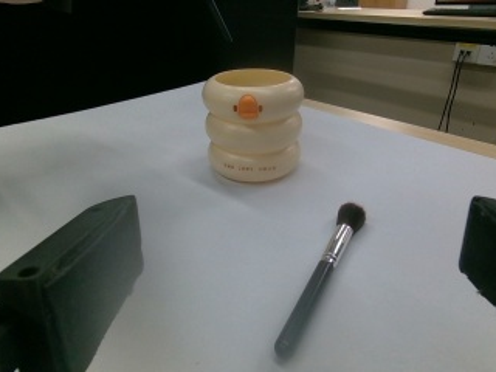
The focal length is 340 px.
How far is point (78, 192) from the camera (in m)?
0.338
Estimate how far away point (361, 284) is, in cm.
23.3
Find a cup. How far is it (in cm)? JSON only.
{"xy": [251, 96], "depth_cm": 30.0}
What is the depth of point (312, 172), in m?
0.372
